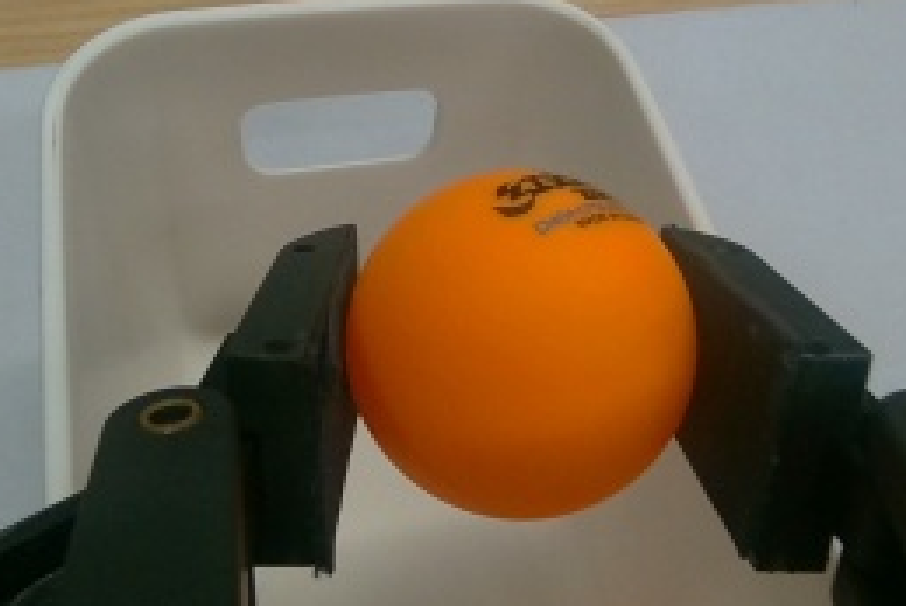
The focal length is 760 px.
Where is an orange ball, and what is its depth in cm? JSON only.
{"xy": [519, 310], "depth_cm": 7.7}
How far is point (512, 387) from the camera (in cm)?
7.7
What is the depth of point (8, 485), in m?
0.181
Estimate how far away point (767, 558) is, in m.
0.078
